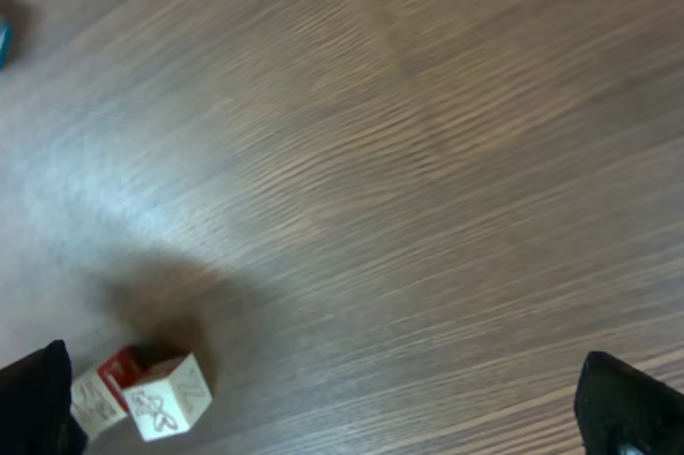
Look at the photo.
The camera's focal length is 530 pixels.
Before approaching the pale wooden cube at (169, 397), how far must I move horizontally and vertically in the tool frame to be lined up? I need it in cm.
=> Shift 8 cm to the left and 14 cm down.
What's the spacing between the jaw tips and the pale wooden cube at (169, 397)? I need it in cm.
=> My estimate: 21 cm.
